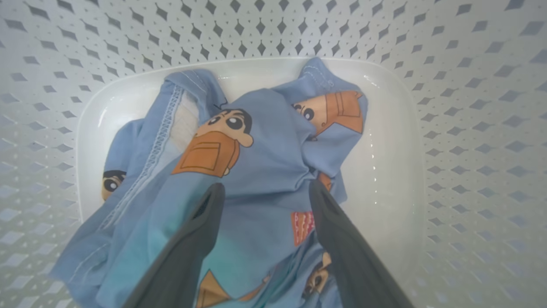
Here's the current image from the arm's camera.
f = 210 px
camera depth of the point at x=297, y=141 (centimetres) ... 11.4
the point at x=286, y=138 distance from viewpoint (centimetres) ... 11.1
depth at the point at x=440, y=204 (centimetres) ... 13.1
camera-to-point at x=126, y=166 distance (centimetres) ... 13.3
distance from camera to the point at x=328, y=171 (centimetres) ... 11.6
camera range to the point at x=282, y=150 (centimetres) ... 11.0
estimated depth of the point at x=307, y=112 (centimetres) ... 13.0
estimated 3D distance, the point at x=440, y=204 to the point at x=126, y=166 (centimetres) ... 20.0
